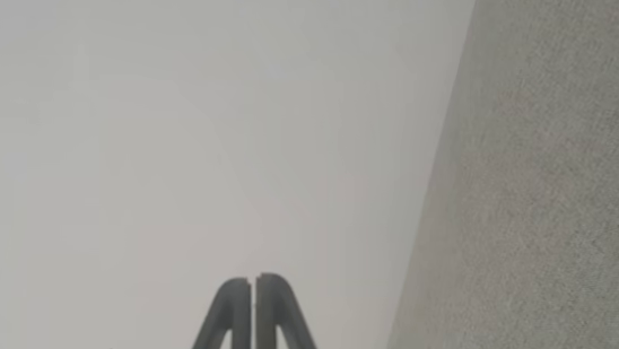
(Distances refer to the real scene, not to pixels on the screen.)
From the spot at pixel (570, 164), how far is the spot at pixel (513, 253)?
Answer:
0.063 m
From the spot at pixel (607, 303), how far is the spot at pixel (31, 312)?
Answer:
0.565 m
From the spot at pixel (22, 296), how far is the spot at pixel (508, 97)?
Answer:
0.523 m
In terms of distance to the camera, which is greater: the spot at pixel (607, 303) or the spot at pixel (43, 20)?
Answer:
the spot at pixel (43, 20)
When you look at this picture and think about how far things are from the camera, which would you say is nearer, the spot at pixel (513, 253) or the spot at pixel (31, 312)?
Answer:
the spot at pixel (513, 253)
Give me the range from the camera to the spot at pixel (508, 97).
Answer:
0.312 m
